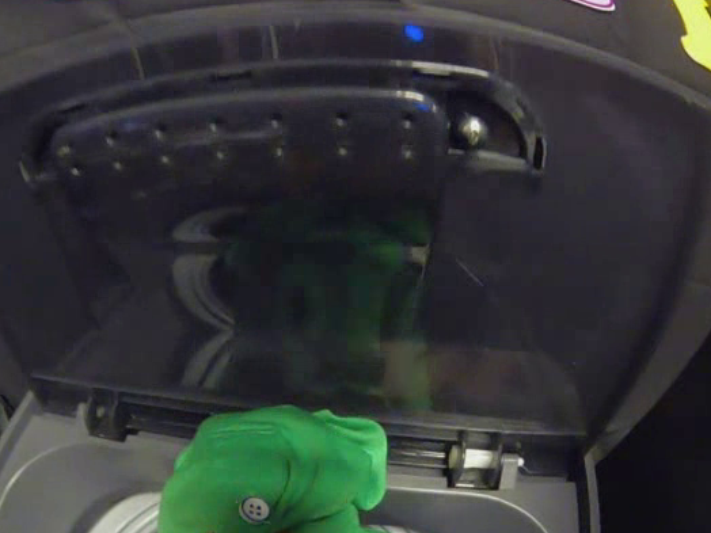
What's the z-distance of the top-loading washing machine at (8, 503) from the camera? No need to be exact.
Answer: 169 mm.
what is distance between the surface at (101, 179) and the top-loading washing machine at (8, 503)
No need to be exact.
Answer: 231 mm.
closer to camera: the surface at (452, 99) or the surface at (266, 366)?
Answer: The surface at (452, 99).
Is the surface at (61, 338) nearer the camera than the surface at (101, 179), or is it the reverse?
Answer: The surface at (101, 179).
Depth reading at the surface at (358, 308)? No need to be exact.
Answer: 174 mm.
